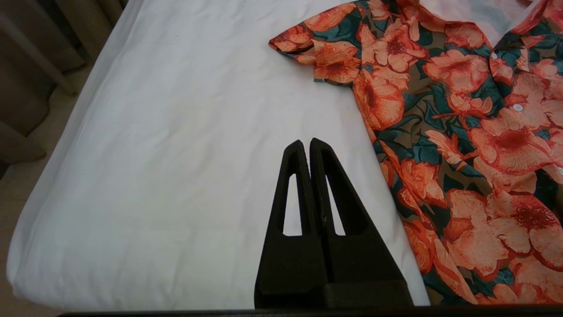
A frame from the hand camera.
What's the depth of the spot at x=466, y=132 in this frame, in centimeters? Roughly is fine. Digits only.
39
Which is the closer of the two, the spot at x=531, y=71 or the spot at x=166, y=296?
spot at x=166, y=296
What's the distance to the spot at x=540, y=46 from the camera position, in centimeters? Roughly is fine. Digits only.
47
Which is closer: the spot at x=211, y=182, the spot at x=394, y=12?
spot at x=211, y=182
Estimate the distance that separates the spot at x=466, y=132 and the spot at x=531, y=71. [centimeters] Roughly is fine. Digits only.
19
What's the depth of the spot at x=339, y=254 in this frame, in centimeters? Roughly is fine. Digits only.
8
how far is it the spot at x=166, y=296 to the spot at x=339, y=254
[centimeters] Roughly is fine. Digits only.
30
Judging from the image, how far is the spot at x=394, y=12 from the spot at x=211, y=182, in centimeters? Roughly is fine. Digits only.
46
